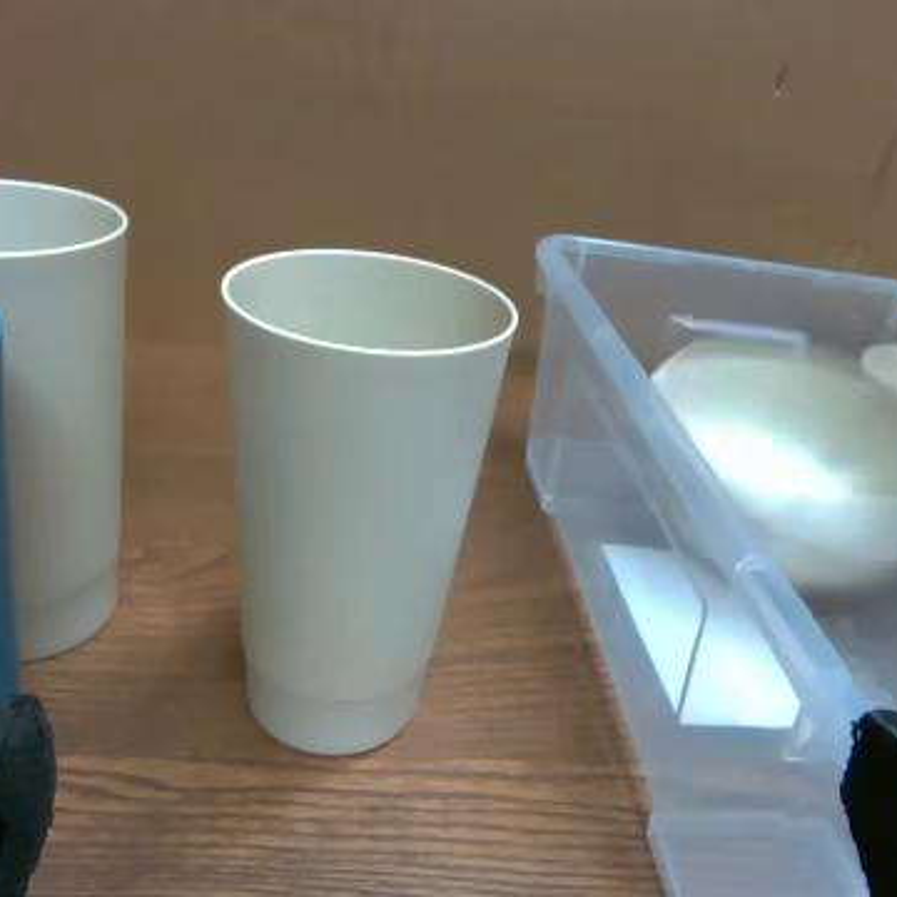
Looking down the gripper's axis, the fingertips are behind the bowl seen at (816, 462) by 33.0 centimeters.
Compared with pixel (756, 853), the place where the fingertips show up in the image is higher.
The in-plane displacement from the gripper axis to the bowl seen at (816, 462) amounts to 19.9 centimeters right and 13.1 centimeters down.
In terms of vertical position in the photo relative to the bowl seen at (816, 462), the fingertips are further down.
